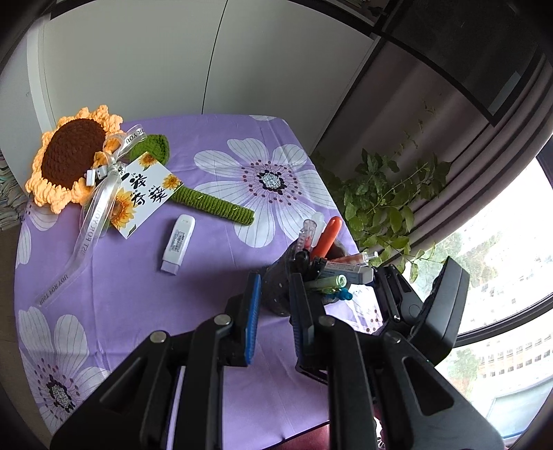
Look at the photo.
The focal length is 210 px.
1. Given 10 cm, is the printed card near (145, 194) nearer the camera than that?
no
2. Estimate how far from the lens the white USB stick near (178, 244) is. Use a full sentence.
The white USB stick near (178, 244) has a depth from the camera of 23.5 cm.
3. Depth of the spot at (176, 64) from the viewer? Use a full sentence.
As far as I can tell, the spot at (176, 64) is 40.2 cm from the camera.
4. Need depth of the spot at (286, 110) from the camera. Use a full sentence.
From the lens, the spot at (286, 110) is about 70.9 cm away.
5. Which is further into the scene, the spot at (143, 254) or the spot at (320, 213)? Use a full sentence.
Comparing how far the spot at (143, 254) and the spot at (320, 213) are from the camera, the farther is the spot at (320, 213).
